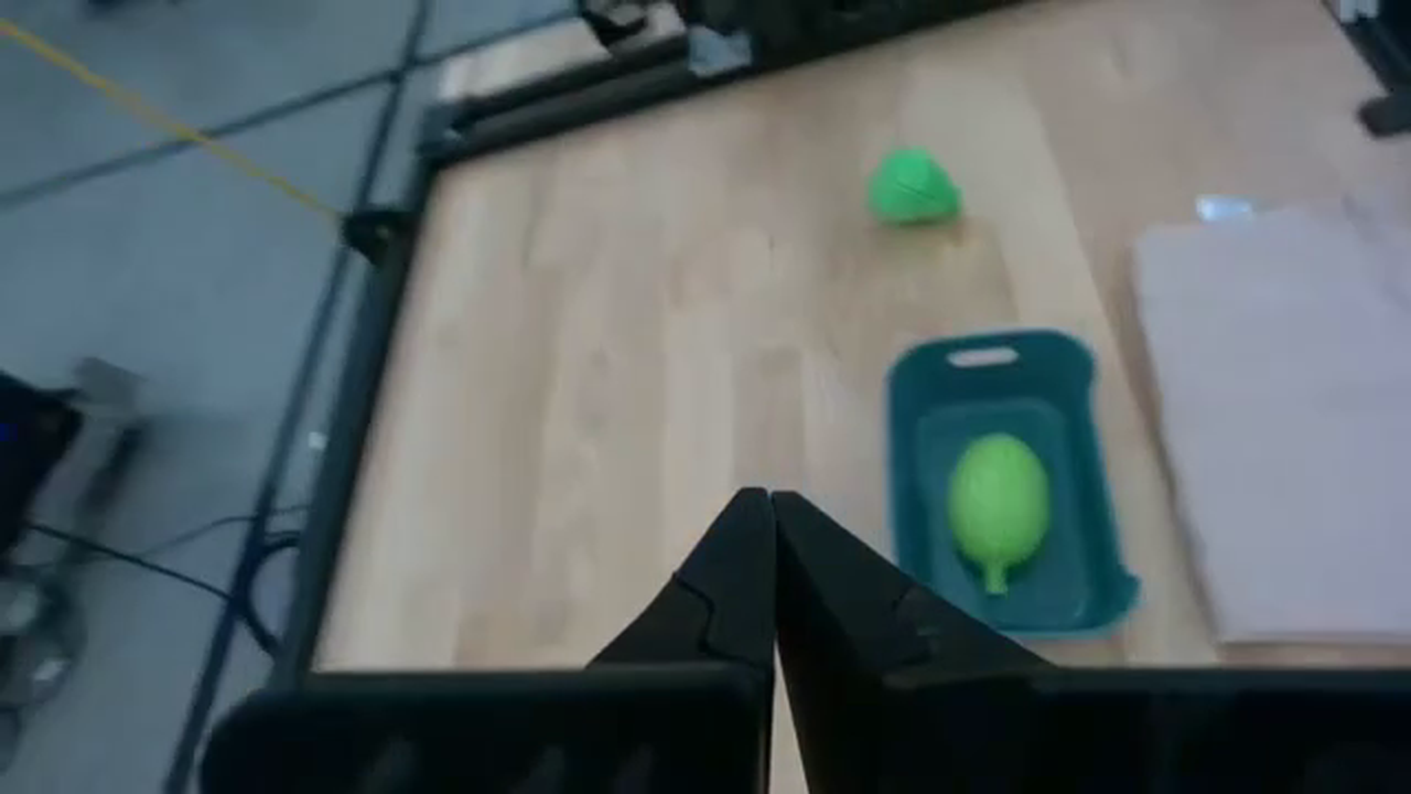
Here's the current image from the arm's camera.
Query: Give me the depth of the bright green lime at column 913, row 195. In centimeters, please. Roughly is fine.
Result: I'd estimate 47 cm.
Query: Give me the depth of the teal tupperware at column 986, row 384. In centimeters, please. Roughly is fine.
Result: I'd estimate 41 cm.
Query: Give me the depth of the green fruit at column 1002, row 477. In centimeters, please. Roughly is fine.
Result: I'd estimate 35 cm.
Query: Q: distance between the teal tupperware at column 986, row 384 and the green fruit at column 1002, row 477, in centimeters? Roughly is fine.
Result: I'd say 7 cm.
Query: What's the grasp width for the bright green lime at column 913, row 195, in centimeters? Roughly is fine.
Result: Close to 6 cm.
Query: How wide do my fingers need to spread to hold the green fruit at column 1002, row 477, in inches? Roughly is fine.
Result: 2 in wide.
